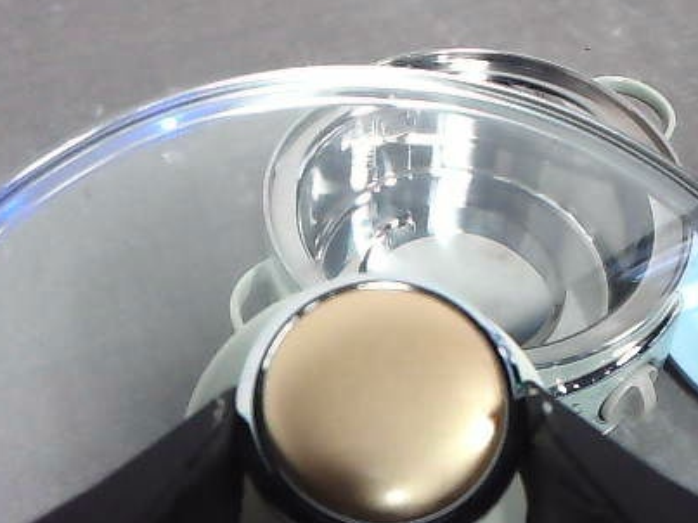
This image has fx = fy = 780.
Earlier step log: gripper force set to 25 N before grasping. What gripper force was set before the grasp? 25 N
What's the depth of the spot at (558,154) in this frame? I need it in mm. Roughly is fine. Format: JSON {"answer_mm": 217}
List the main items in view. Clear lid with gold-topped knob, pale green metal-lined pot, dark gripper fingers, grey surface
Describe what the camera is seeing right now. A clear lid with a shiny gold-topped knob is held by dark gripper fingers above a pale green electric pot with a shiny metal interior, on a grey surface.
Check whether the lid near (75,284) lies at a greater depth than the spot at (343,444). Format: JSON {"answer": true}
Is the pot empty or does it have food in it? Looks empty
